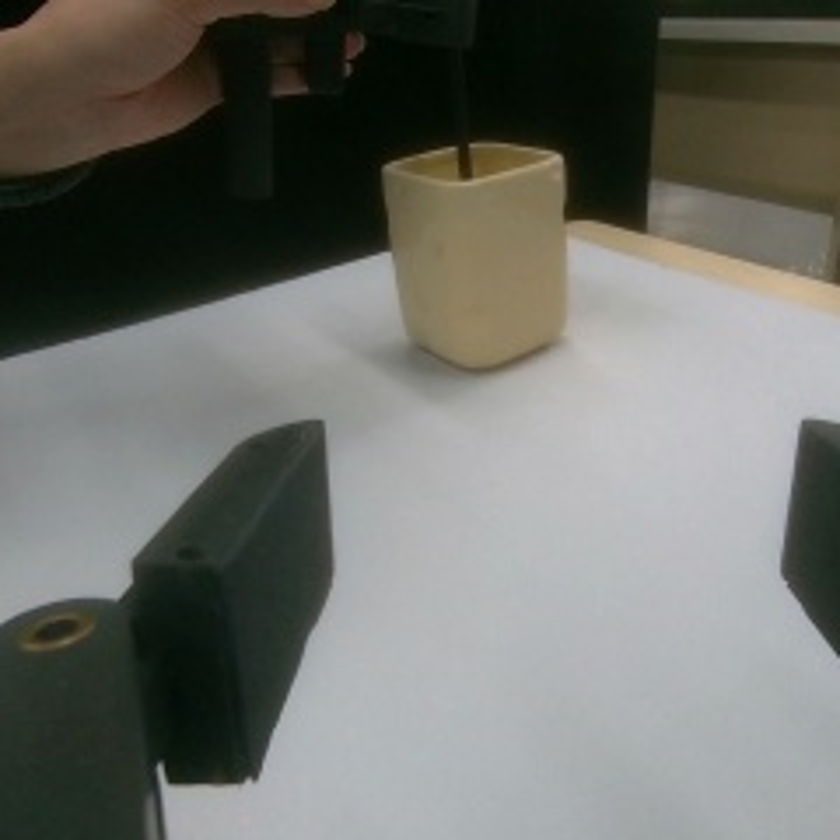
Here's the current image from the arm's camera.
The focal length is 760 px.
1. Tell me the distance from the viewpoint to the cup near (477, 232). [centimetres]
39.7
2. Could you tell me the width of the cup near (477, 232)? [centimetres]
9.6
